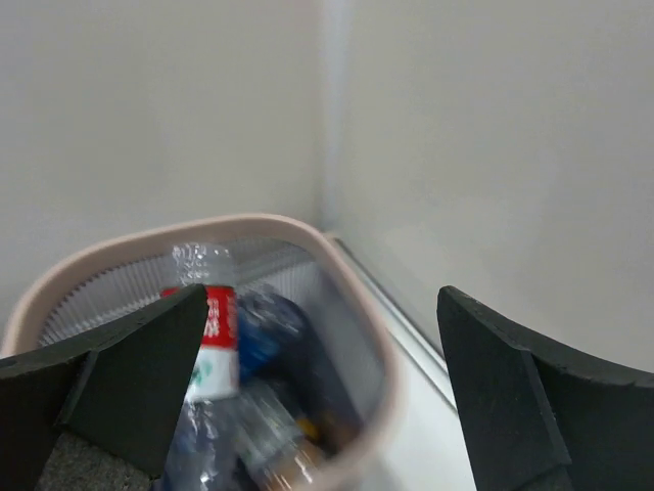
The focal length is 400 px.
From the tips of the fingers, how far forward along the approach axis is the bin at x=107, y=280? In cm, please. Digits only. 12.1
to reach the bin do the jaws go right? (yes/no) no
